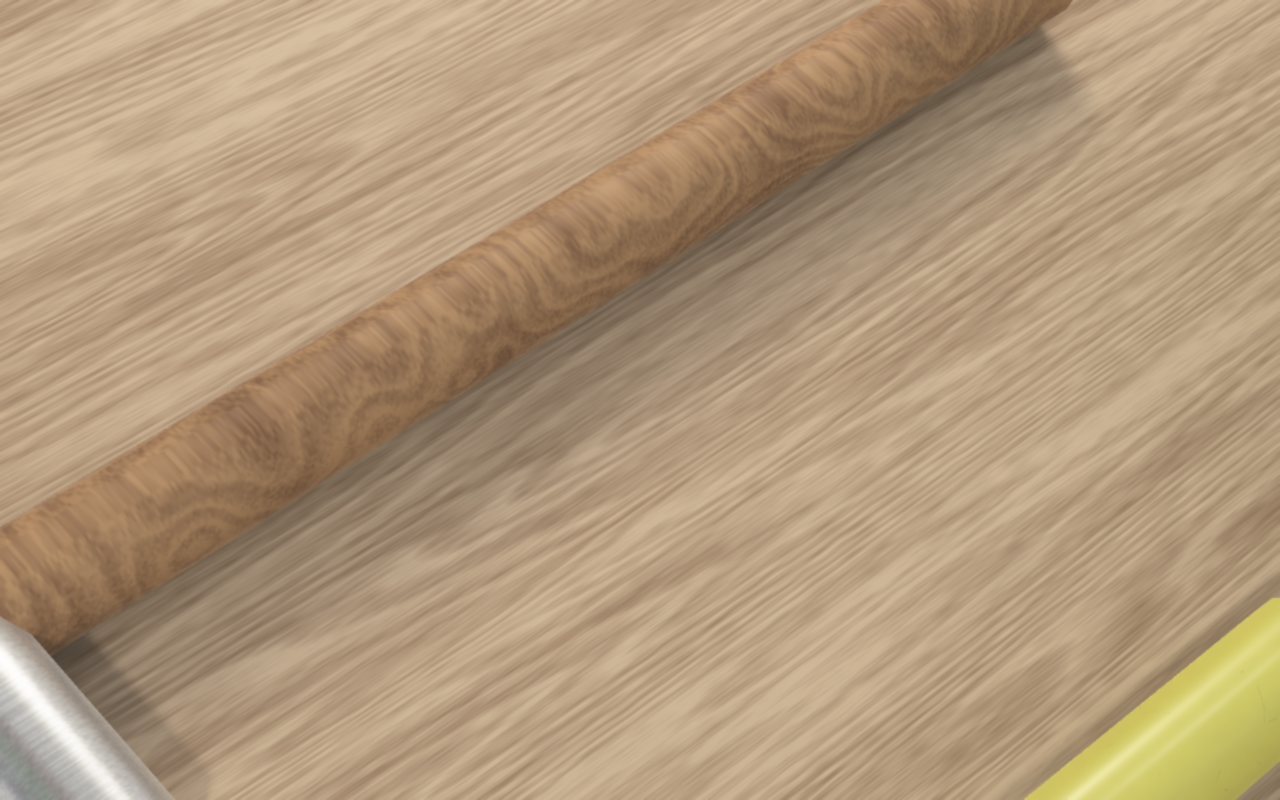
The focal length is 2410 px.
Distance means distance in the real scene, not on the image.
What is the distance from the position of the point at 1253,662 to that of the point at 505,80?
21.6cm

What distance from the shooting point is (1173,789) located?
43.9cm

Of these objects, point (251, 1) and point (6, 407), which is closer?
point (6, 407)

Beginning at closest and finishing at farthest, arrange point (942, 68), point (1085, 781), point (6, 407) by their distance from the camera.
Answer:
point (1085, 781) → point (6, 407) → point (942, 68)

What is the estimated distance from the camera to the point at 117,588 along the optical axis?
1.447ft

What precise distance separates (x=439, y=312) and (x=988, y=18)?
0.163 metres

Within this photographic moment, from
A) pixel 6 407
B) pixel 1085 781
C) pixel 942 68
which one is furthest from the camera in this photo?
pixel 942 68

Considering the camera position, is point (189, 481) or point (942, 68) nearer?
point (189, 481)

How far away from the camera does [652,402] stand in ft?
1.661

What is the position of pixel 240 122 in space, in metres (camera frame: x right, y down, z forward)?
(-0.089, -0.062, 0.537)

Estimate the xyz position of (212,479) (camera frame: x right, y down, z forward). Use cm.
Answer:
(-8.0, 1.5, 45.0)

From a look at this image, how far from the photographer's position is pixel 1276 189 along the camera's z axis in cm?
57.2

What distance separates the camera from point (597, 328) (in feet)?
1.693

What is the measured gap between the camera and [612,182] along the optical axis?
0.508 m

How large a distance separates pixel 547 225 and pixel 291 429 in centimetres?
7.4

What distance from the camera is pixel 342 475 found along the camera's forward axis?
484 millimetres

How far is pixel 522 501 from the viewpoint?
48.6 cm

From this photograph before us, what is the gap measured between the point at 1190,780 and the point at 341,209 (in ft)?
0.712

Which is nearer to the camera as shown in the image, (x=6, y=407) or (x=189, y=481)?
(x=189, y=481)

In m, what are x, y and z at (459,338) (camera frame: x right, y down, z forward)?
(-0.036, -0.012, 0.480)

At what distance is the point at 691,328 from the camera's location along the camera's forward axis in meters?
0.520

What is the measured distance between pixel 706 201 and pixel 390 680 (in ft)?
0.419

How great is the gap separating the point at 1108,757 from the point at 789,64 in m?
0.179
